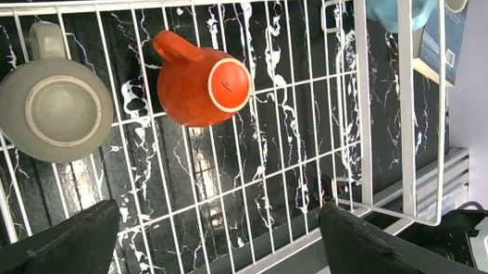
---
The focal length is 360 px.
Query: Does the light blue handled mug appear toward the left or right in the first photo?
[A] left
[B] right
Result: B
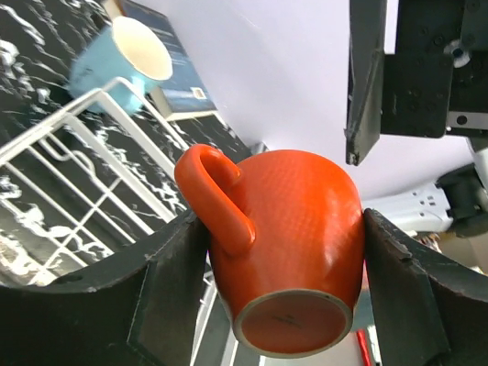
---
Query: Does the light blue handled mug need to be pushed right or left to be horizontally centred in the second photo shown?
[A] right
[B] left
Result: A
